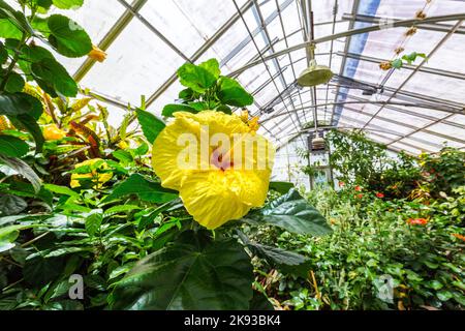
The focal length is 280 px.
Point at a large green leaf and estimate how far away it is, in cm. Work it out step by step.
Pixel: (189, 277)
Edges: (115, 289), (251, 267)
Size in pixels = √((251 − 115)² + (289 − 267)²) = 138 px
Physical size ≈ 15.5 cm
Depth = focal length × physical size ÷ size in pixels = 280 × 15.5 ÷ 138 = 31.4 cm
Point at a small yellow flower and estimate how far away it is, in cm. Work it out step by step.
Pixel: (222, 170)
Edges: (165, 127), (261, 205)
Size in pixels = √((261 − 165)² + (205 − 127)²) = 124 px
Physical size ≈ 14.8 cm
Depth = focal length × physical size ÷ size in pixels = 280 × 14.8 ÷ 124 = 33.4 cm
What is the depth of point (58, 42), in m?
0.39
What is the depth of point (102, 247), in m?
0.44
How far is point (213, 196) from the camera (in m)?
0.32
